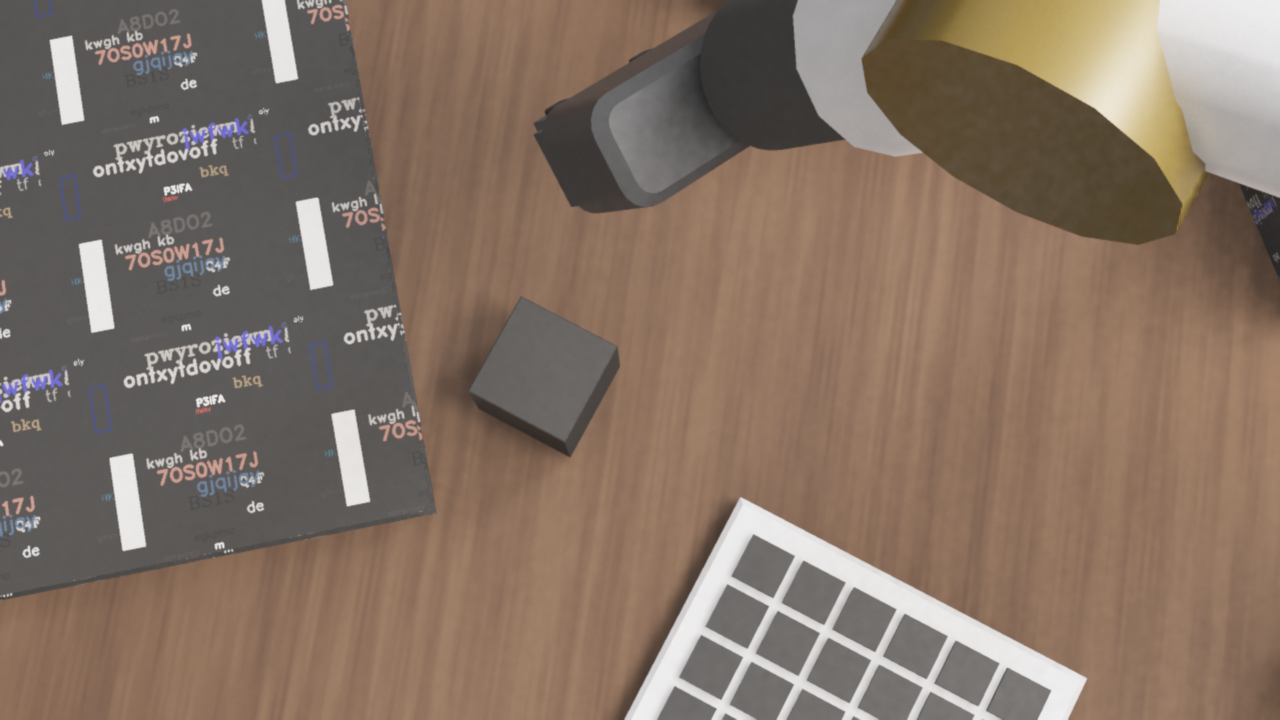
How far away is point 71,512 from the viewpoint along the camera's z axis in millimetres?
607

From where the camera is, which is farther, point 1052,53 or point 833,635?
point 833,635

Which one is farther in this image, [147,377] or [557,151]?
[147,377]

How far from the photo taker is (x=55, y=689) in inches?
23.96

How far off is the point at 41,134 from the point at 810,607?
1.043 ft

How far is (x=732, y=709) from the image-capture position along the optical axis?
1.938 ft

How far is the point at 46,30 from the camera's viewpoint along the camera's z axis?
2.102 feet

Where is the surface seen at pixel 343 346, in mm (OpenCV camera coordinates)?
(-103, -5, 617)

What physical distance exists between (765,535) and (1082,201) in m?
0.277

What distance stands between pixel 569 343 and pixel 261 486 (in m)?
0.118

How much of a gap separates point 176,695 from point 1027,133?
39.4cm

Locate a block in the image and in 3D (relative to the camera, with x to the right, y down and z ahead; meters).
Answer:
[545,376], at (-0.031, 0.005, 0.590)

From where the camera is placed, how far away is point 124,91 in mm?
636

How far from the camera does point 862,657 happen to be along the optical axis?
1.937 feet

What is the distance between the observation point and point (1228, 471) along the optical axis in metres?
0.618

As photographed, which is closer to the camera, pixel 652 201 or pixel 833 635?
pixel 652 201

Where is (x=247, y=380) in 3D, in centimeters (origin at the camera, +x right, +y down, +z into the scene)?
(-13.6, 0.7, 61.5)

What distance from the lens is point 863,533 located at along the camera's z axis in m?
0.615
